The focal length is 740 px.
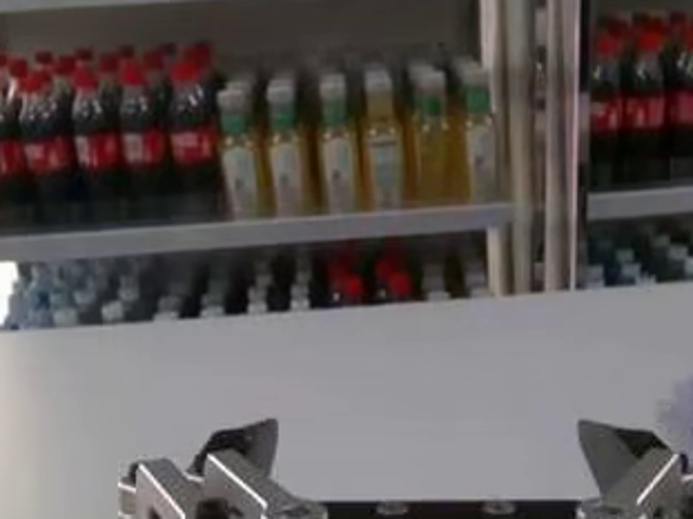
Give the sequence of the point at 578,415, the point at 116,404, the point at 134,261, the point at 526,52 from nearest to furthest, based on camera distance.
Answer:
the point at 578,415 → the point at 116,404 → the point at 526,52 → the point at 134,261

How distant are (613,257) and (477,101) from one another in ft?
1.34

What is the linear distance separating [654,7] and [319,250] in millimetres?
780

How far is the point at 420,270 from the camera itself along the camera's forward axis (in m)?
1.30

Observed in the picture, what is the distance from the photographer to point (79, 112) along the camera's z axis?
1.08m

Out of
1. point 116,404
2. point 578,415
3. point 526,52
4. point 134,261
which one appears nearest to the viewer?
point 578,415

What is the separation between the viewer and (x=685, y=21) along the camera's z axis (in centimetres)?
124.9

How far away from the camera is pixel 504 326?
551 millimetres

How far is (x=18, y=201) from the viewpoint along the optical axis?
3.718ft

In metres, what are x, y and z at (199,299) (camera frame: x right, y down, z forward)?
(-0.248, 0.068, 1.266)

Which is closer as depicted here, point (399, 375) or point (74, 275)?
point (399, 375)

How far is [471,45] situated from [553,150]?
49.1 cm

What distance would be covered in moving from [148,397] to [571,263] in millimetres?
712

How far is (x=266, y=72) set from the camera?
4.033 ft

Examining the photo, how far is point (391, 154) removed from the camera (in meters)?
1.10

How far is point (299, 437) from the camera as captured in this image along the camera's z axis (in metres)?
0.43

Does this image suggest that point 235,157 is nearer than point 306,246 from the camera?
Yes

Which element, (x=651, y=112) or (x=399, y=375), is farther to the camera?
(x=651, y=112)

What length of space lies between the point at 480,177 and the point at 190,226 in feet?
1.45

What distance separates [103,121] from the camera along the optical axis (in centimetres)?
109.0

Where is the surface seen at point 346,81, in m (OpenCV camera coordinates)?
(0.001, -0.274, 1.133)

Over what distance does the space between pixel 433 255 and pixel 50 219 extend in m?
0.64

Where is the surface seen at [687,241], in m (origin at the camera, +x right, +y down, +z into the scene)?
(0.605, -0.031, 1.271)
